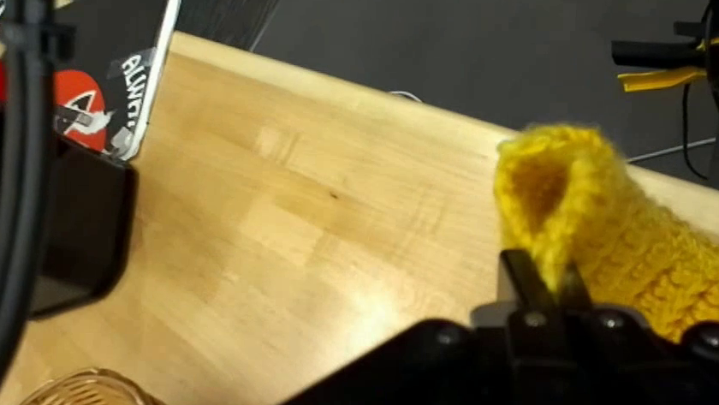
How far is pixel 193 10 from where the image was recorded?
8.886 ft

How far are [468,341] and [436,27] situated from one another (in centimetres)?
185.3

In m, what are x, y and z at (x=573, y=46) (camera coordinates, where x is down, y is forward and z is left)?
(-0.401, 1.581, -0.551)

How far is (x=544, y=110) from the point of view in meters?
1.55

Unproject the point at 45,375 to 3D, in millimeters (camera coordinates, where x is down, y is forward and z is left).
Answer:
(129, 490, 231)

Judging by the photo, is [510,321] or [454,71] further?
[454,71]

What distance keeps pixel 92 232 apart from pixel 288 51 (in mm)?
1841

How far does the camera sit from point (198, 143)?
0.51m

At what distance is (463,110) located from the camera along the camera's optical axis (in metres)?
1.69

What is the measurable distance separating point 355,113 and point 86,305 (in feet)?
0.84

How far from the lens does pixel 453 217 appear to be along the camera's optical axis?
13.57 inches

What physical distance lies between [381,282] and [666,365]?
0.848ft

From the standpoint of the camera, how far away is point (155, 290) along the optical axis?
46.1 centimetres

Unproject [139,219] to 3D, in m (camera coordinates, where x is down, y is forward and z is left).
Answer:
(0.014, 0.508, 0.169)

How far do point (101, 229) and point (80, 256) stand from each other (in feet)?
0.09

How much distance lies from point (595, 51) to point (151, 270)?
1.37 metres

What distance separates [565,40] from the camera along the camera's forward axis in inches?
63.08

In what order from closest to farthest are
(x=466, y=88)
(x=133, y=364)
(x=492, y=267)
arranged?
1. (x=492, y=267)
2. (x=133, y=364)
3. (x=466, y=88)

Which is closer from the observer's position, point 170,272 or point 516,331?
point 516,331

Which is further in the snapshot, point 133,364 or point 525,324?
point 133,364

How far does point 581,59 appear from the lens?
1.55 meters

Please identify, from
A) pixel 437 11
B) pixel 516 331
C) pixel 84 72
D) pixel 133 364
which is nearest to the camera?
pixel 516 331

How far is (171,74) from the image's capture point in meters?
0.57
